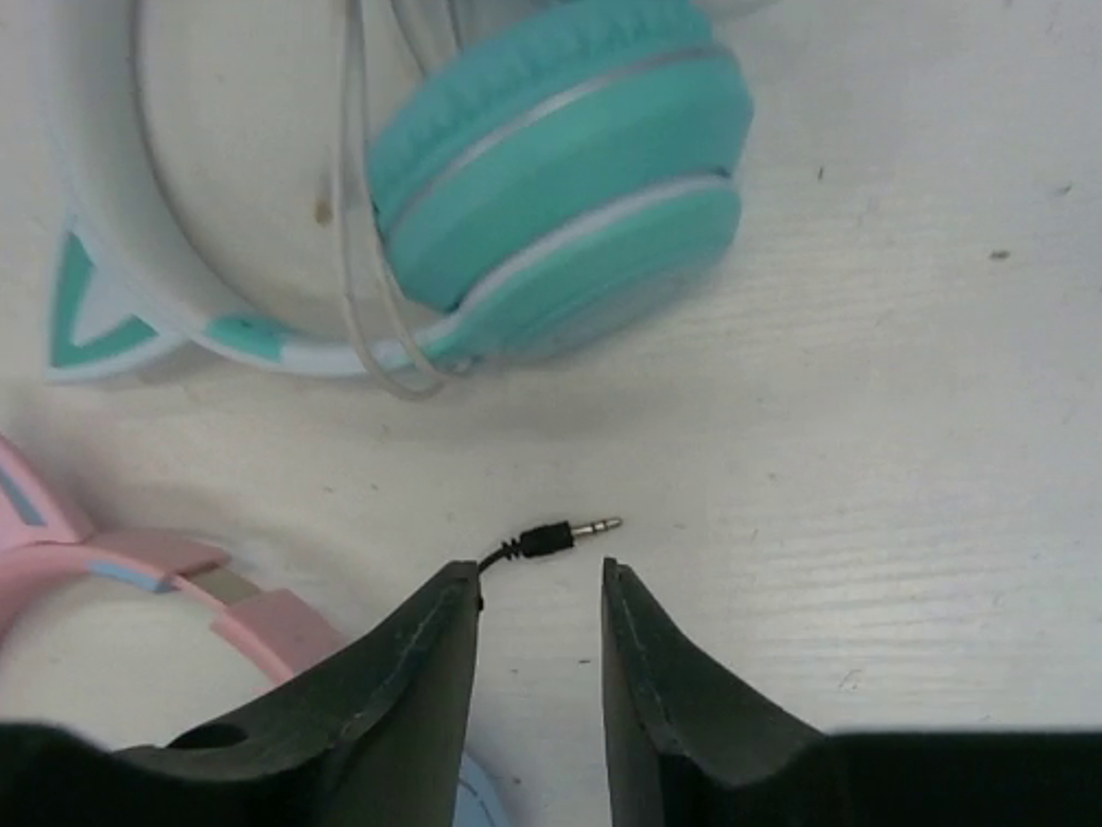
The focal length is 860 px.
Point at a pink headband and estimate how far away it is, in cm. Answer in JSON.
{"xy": [16, 541], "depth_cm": 23.6}
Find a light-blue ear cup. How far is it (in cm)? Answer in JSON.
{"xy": [556, 171], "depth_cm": 16.2}
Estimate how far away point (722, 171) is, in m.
0.178
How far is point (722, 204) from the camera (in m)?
0.176
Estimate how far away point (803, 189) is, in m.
0.229
